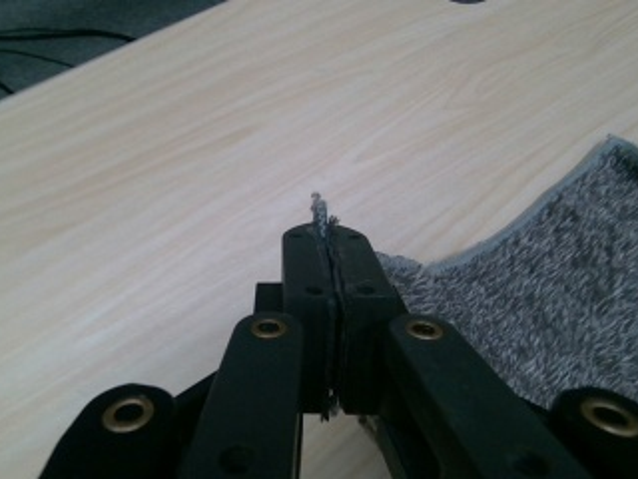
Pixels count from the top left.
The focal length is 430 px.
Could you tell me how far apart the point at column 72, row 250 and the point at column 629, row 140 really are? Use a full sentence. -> The direct distance between the point at column 72, row 250 and the point at column 629, row 140 works out to 33.2 cm.
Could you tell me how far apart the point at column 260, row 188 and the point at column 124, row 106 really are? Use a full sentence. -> The direct distance between the point at column 260, row 188 and the point at column 124, row 106 works out to 11.2 cm.
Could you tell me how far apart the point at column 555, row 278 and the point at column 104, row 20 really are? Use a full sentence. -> The direct distance between the point at column 555, row 278 and the point at column 104, row 20 works out to 141.0 cm.
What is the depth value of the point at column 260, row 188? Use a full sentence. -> Measured from the camera, the point at column 260, row 188 is 25.1 cm away.
